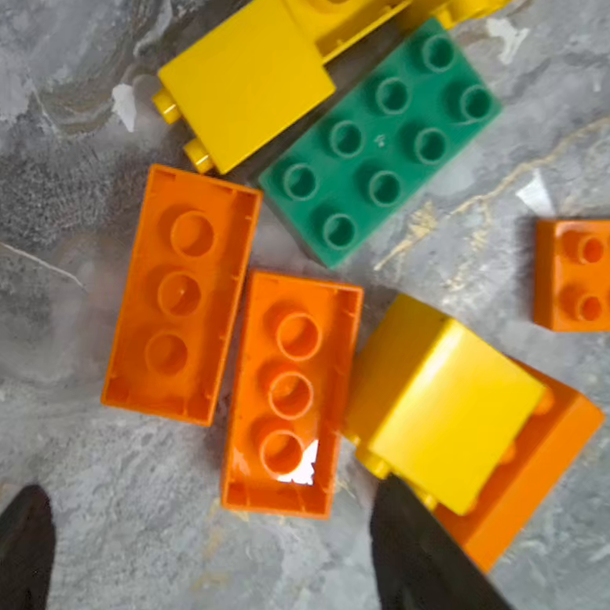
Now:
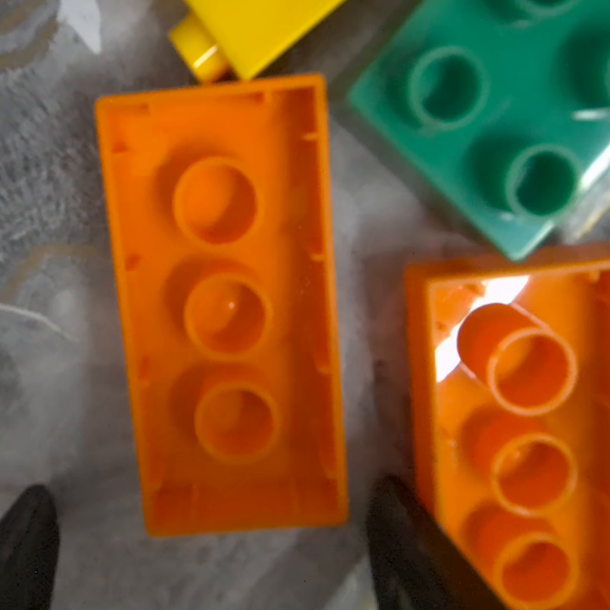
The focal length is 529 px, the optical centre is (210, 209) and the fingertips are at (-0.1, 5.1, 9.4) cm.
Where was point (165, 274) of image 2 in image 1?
[154, 267]
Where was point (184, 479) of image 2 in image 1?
[129, 377]
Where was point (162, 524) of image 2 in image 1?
[109, 399]
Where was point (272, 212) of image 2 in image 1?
[219, 248]
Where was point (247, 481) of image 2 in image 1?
[164, 389]
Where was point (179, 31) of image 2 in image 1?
[189, 145]
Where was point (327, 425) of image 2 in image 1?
[215, 368]
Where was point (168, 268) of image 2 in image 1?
[156, 264]
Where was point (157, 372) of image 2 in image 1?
[134, 319]
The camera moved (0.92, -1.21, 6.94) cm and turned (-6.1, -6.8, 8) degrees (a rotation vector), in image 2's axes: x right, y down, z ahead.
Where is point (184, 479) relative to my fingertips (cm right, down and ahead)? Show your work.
Same point in image 1: (129, 377)
Lens distortion: small
Without the rotation = (129, 377) rotated by (6.1, 6.8, -8) degrees = (213, 321)
Parallax in y = 321 - 479 = -158 px
Pixels from centre = 321 - 209 = 112 px
Depth = (focal length * move down - pixels from centre * move ahead) / parallax = (529 * (-1.21) - 112 * 6.94) / (-158) = (-640.09 - 777.28) / (-158) = -1417.37 / (-158) = 9.0 cm
Right of the camera: about -0.4 cm
Down from the camera: about 4.3 cm
From the fingertips = (right, down, depth) - fingertips = (-0.4, 4.3, 9.0) - (-0.1, 5.1, 9.4) = (-0.3, -0.8, -0.4) cm
Would the fingertips close on that exact spot? yes
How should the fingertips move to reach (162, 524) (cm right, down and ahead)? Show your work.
Same point in image 1: (109, 399)
Lens distortion: small
Without the rotation = (109, 399) rotated by (6.1, 6.8, -8) degrees = (197, 343)
Parallax in y = 343 - 524 = -181 px
Pixels from centre = 343 - 209 = 134 px
Depth = (focal length * move down - pixels from centre * move ahead) / parallax = (529 * (-1.21) - 134 * 6.94) / (-181) = (-640.09 - 929.96) / (-181) = -1570.05 / (-181) = 8.7 cm
Right of the camera: about -0.8 cm
Down from the camera: about 4.8 cm
From the fingertips = (right, down, depth) - fingertips = (-0.8, 4.8, 8.7) - (-0.1, 5.1, 9.4) = (-0.7, -0.3, -0.7) cm
Would the fingertips close on that exact spot? yes
